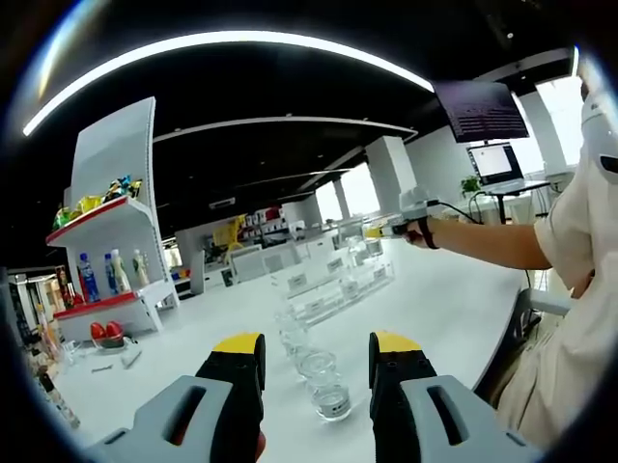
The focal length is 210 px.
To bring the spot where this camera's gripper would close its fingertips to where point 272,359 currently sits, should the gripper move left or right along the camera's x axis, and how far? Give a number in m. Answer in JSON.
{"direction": "left", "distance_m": 0.078}

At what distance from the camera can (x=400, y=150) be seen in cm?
433.0

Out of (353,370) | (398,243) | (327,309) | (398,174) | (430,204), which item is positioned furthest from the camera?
(398,174)

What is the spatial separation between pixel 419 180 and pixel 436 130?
4.995ft

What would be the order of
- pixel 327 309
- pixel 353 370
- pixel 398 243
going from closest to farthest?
pixel 353 370 → pixel 327 309 → pixel 398 243

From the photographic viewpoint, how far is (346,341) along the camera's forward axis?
0.336m

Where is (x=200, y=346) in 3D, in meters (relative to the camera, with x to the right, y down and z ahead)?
(-0.297, 0.288, 0.407)

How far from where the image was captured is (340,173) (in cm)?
563.2

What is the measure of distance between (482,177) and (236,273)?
150.5 centimetres

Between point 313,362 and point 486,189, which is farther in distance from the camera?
point 486,189

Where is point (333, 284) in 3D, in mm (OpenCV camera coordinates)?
(47, 126, 515)

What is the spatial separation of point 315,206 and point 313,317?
223.10 inches

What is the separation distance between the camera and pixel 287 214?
20.002ft

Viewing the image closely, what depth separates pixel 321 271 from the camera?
53.3 cm

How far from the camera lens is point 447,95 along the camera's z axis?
66.3 cm

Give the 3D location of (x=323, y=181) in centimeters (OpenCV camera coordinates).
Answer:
(22.1, -156.5, 587.8)

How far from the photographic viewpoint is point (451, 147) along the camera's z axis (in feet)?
12.612

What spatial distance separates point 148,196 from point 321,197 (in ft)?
17.130

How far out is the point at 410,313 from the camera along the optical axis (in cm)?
36.1

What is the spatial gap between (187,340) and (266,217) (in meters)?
5.591

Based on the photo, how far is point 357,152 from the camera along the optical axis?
16.963ft

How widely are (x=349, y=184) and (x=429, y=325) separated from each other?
5.621 meters

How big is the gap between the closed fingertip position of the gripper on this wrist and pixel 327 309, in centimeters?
37.1

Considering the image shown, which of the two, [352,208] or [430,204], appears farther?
[352,208]

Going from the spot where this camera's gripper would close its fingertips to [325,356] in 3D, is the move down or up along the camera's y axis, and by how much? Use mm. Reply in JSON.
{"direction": "down", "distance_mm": 74}

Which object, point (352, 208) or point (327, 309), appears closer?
point (327, 309)

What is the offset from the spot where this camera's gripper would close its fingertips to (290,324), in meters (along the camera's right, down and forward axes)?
(-0.036, 0.088, 0.168)
